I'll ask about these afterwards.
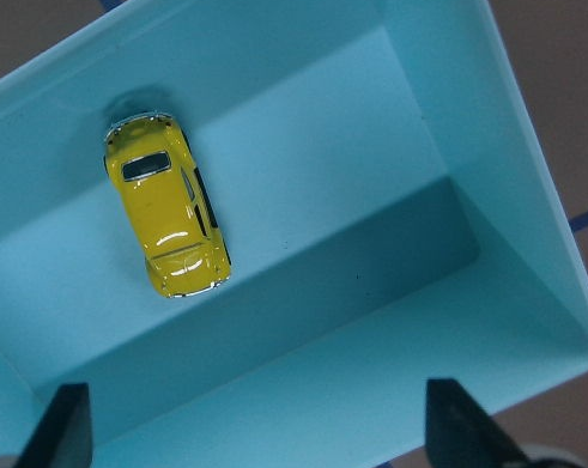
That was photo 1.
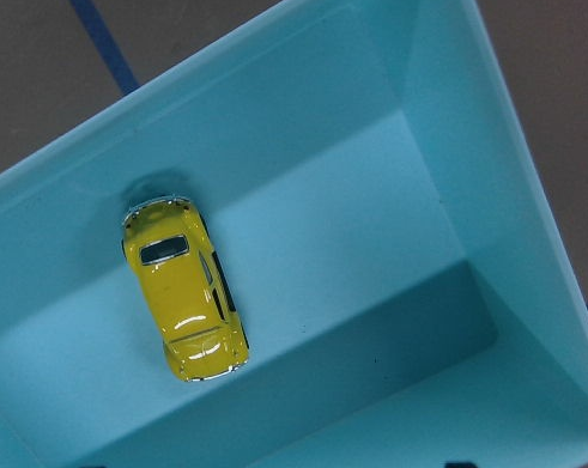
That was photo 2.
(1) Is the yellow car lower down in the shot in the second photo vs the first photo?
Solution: yes
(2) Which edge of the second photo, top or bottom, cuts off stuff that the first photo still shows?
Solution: bottom
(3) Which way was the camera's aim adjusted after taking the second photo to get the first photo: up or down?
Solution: down
